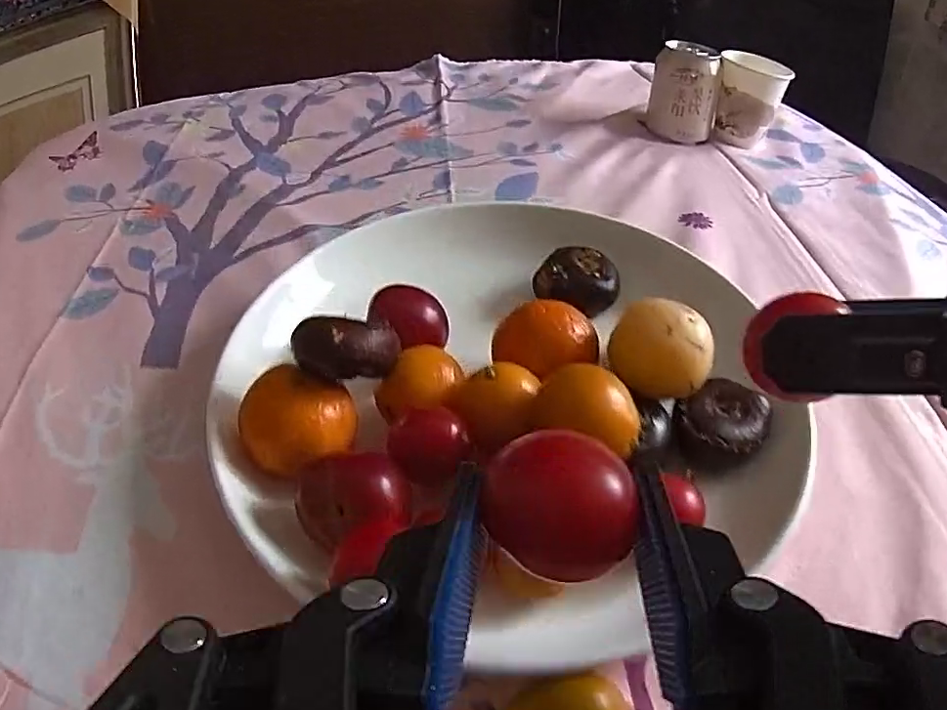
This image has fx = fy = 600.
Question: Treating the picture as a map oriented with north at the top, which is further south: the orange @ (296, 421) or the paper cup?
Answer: the orange

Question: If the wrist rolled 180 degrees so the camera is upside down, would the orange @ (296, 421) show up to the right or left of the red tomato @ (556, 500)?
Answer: right

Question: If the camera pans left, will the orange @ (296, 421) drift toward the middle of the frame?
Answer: yes

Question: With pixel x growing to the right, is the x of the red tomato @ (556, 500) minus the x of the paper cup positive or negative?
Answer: negative

